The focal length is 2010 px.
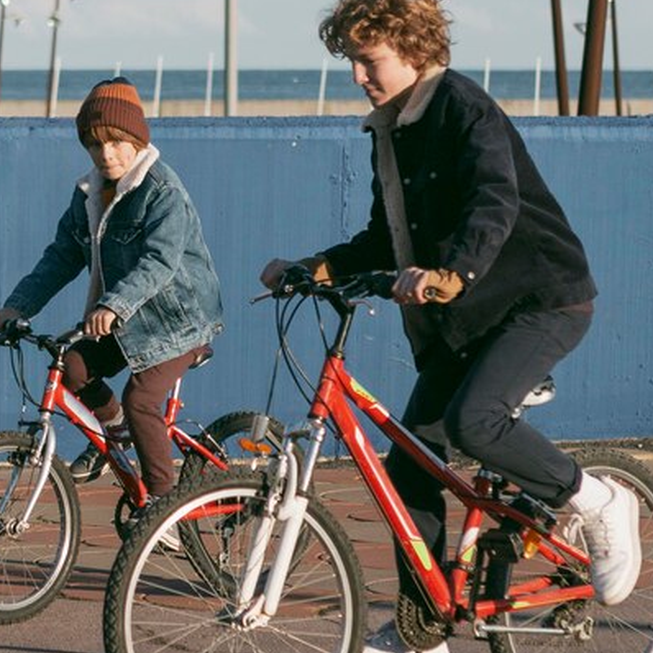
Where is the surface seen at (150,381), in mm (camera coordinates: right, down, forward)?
(-570, 177, 6483)

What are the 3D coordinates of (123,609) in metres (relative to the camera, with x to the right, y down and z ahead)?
(-0.46, 0.64, 4.55)

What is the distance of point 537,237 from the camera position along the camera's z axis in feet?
16.9

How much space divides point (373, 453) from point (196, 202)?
16.1 ft

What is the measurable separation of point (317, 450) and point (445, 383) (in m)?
0.55

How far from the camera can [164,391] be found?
6530 millimetres

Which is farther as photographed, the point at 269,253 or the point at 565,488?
the point at 269,253

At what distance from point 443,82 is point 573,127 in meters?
5.16

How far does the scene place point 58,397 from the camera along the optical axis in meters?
6.44

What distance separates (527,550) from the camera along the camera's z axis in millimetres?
5116

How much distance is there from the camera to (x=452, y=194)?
201 inches

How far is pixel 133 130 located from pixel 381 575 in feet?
6.14

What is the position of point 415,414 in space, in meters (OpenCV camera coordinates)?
(0.23, 0.23, 5.24)

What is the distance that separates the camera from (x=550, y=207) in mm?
5200

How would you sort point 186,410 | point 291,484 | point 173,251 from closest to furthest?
point 291,484, point 173,251, point 186,410

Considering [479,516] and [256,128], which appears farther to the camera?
[256,128]

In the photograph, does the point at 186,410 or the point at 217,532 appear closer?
the point at 217,532

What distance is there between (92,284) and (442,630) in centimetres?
206

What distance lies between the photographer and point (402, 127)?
5.13 metres

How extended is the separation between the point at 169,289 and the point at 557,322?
178 centimetres

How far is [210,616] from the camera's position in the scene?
16.5ft

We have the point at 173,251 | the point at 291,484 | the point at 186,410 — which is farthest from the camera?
the point at 186,410

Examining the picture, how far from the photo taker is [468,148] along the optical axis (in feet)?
16.4
